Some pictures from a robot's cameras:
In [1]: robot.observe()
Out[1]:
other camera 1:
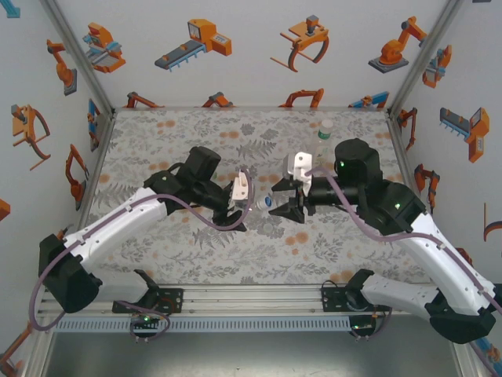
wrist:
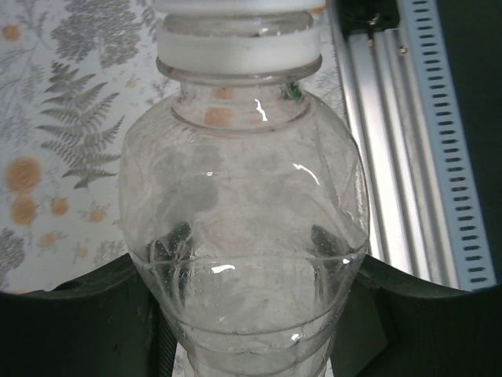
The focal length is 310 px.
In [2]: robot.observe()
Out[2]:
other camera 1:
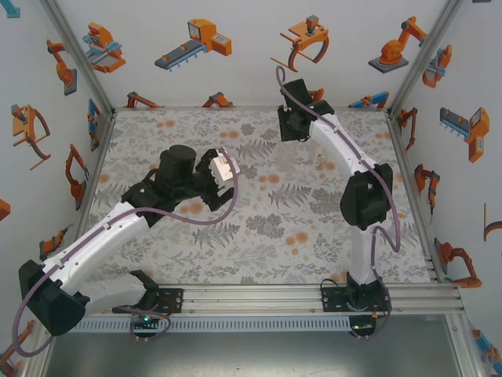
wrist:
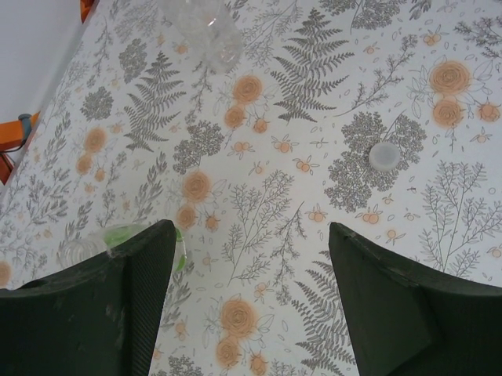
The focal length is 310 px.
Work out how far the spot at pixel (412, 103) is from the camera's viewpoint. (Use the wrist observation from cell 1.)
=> 361 millimeters
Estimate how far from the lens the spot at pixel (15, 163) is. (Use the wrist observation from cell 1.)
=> 343 millimeters
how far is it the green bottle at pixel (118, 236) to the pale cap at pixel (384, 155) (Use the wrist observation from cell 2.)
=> 291 millimeters
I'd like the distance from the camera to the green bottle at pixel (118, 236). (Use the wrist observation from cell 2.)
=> 298 millimeters
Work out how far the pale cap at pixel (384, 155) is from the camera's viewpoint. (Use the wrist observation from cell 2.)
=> 335 millimeters
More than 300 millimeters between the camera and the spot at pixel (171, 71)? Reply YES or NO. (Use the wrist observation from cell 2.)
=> YES
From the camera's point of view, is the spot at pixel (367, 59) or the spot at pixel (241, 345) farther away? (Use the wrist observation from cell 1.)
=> the spot at pixel (367, 59)
